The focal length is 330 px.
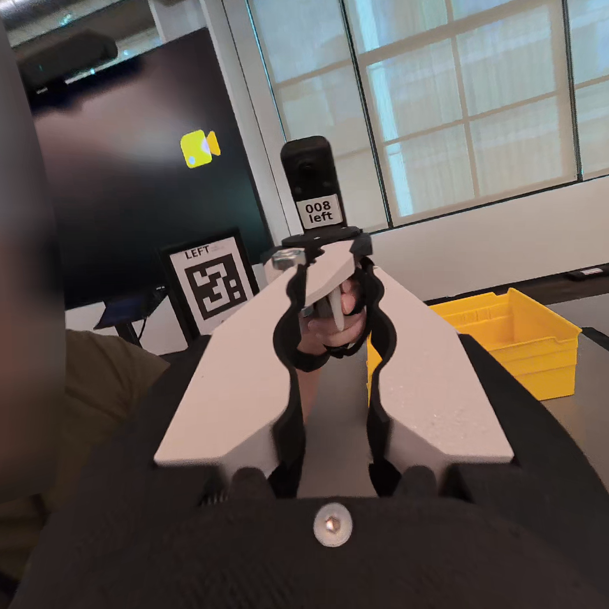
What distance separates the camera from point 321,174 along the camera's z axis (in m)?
0.291

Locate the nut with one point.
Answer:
[287,258]

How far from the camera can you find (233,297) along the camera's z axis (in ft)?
3.313

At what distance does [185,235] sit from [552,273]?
9.365 ft

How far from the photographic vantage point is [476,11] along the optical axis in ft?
7.495

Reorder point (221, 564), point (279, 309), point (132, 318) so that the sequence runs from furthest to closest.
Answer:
point (132, 318) → point (279, 309) → point (221, 564)

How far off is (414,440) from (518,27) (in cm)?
340.7

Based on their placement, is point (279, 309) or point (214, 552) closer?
point (214, 552)

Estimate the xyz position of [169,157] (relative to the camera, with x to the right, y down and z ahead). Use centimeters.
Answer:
(-59.4, -65.8, 153.4)

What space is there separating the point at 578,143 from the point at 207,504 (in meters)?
3.422

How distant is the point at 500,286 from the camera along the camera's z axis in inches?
108.82

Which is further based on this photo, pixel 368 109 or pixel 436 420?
pixel 368 109

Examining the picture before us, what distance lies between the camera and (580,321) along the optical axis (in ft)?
1.929

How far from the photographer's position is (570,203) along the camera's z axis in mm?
2445

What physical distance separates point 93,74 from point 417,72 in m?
2.221

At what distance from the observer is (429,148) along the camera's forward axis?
2631 millimetres

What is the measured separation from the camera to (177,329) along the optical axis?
10.351 ft

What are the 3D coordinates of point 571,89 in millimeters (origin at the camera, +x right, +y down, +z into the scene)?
(2035, -1637, 2272)
